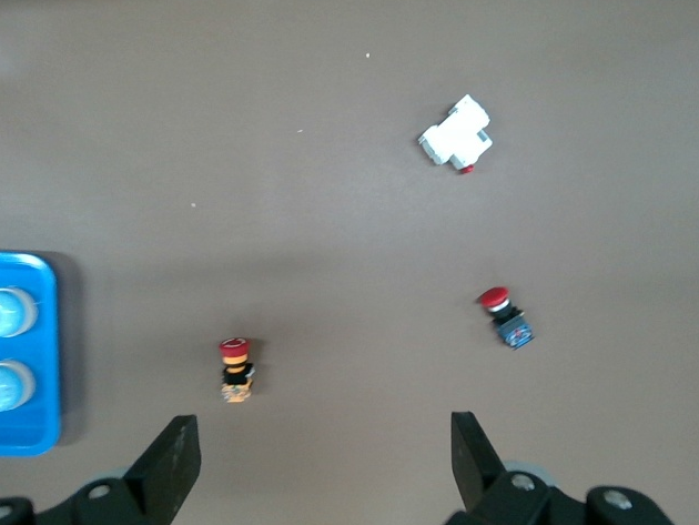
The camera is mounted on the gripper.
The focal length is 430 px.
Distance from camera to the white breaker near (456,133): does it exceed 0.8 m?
No.
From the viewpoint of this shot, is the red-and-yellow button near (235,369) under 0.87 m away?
Yes.
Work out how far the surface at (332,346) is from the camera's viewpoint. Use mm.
578 mm.
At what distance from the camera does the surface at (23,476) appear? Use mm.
587 mm.
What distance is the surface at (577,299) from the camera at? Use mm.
579 mm.
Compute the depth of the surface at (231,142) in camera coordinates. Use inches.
21.5 in.
